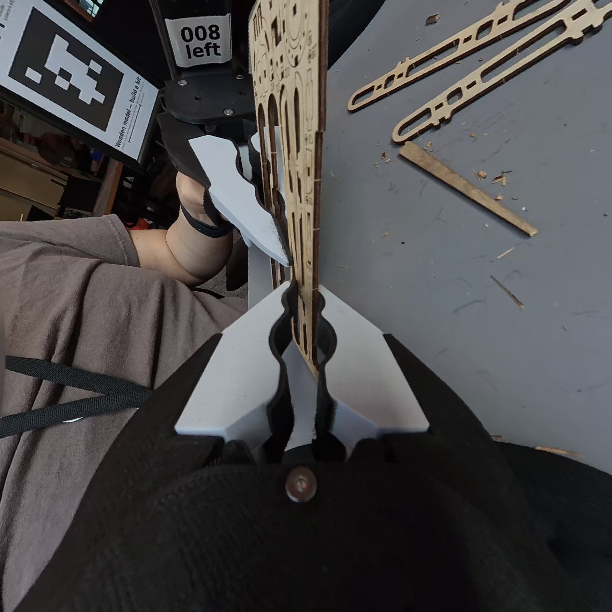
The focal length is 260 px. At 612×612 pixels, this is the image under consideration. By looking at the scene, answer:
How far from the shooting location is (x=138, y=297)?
29.6 centimetres

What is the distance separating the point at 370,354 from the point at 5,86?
829mm

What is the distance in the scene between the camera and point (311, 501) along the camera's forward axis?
4.9cm

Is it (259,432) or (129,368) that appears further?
(129,368)

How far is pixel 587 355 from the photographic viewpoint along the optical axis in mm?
89

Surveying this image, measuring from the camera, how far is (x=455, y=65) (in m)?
0.153

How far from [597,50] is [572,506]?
174mm

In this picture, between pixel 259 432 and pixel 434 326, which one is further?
pixel 434 326

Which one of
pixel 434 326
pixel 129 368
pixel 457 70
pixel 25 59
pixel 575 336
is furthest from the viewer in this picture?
pixel 25 59

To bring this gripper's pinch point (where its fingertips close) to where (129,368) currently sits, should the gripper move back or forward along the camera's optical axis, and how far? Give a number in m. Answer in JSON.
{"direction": "forward", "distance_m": 0.100}

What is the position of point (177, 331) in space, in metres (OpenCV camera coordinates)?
(-0.147, 0.029, 0.294)

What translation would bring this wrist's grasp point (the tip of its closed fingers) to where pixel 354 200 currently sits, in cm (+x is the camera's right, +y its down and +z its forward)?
(3.6, -6.2, 3.0)

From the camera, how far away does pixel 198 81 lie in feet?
0.589

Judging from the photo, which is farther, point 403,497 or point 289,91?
point 289,91

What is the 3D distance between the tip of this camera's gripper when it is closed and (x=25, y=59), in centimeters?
79.0

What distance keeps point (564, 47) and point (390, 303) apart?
13.8cm

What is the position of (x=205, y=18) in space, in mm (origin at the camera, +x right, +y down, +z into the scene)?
(-60, -172, 154)

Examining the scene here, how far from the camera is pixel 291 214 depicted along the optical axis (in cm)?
12.9

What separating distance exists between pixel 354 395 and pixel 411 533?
32 millimetres

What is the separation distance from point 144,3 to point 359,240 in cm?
145.6

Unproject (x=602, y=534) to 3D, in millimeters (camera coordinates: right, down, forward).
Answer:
(77, 59, 67)

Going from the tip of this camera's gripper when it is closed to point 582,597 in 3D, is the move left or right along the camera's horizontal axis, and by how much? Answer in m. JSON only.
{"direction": "right", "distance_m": 0.072}

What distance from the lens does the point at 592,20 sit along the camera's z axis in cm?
10.9

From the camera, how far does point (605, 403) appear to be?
0.083 m

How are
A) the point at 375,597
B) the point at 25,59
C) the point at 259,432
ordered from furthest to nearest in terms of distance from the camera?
1. the point at 25,59
2. the point at 259,432
3. the point at 375,597

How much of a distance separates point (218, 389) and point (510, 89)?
19.1 centimetres

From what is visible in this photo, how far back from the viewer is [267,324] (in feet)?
0.329
